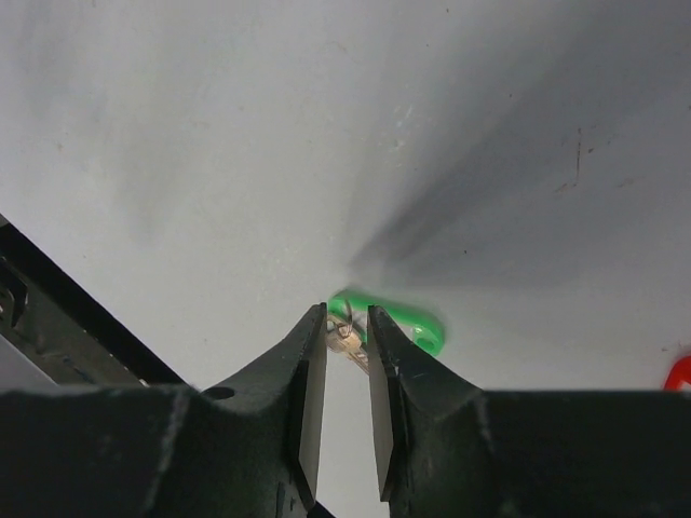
Between pixel (591, 264) and pixel (13, 360), the one closer to the camera is pixel (591, 264).
Looking through the camera, pixel (98, 363) is about 0.314 m away.
The camera's distance to pixel (509, 196) comes out to 0.124 m.
